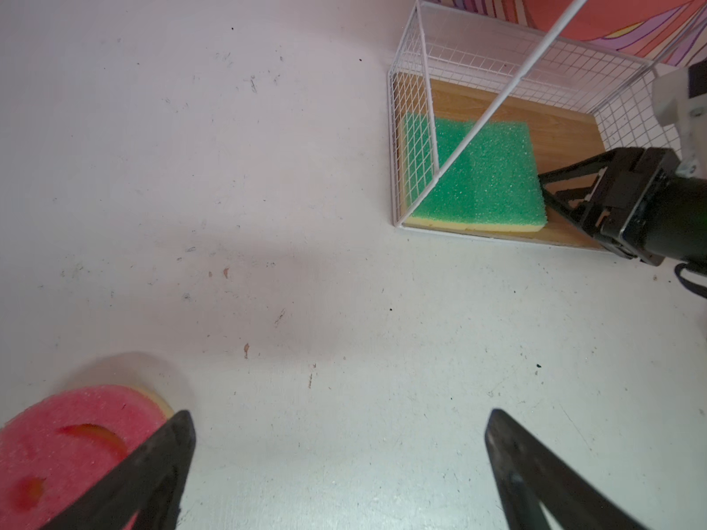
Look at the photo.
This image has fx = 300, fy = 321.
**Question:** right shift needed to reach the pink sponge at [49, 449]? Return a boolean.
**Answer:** false

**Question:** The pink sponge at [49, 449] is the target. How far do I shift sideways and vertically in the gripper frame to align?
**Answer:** left 16.1 centimetres and down 7.5 centimetres

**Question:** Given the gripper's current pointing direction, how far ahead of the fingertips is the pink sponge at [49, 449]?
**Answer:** 4.1 centimetres

